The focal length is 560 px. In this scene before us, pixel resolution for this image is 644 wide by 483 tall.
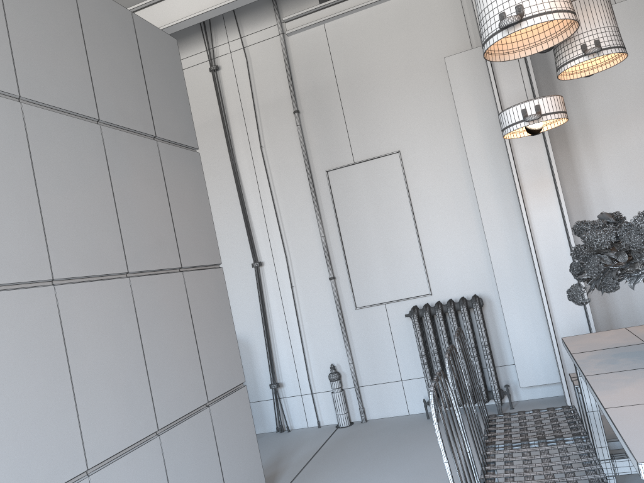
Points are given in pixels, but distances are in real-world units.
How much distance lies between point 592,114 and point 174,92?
3211 mm

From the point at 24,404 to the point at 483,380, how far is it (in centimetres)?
349

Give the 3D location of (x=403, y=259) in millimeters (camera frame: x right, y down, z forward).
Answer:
(738, 162, 5053)

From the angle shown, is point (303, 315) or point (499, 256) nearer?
point (499, 256)

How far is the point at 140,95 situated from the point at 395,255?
266 centimetres

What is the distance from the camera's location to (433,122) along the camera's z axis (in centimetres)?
497

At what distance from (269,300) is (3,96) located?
3.41 m

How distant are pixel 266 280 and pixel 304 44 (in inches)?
90.9

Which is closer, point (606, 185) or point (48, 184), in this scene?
point (48, 184)

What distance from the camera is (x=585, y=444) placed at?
7.69 ft

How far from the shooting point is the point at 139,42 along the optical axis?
11.4ft

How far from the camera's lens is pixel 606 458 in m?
2.87

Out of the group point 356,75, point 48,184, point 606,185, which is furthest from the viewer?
point 356,75

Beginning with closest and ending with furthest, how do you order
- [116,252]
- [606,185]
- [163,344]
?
[116,252], [163,344], [606,185]

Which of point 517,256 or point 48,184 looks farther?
point 517,256

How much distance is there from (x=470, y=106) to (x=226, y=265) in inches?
109

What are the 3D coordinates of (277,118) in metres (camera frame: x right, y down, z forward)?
(-0.43, -1.20, 5.43)

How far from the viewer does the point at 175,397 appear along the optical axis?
9.95 ft

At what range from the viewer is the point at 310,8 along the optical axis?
206 inches

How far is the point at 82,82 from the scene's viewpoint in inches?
113

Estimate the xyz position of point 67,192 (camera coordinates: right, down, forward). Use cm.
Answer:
(-119, -23, 260)

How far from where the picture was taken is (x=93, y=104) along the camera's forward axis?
2918mm

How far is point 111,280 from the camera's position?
108 inches
